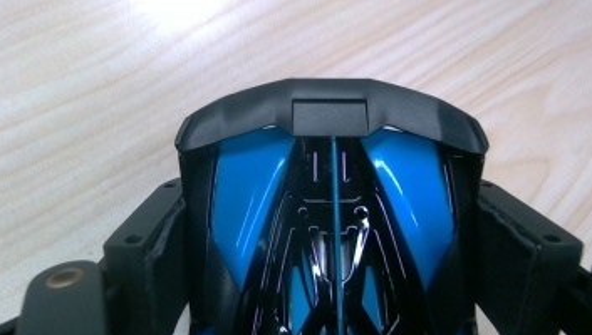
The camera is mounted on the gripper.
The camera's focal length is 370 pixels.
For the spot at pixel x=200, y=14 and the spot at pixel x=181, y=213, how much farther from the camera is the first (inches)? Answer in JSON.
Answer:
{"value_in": 3.1}
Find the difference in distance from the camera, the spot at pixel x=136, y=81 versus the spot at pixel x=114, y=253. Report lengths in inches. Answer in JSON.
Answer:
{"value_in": 3.0}
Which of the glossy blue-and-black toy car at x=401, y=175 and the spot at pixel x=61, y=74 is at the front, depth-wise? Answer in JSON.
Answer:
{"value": "glossy blue-and-black toy car at x=401, y=175"}
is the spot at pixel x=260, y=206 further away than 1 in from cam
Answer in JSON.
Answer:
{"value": true}
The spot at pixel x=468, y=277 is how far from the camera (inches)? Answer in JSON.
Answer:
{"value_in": 3.0}
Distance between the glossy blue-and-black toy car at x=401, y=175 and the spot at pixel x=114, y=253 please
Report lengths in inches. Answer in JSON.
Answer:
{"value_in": 2.2}
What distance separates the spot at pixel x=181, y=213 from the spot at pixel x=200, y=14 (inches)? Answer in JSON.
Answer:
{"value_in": 4.3}
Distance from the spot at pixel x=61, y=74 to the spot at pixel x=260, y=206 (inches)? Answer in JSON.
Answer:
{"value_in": 4.4}
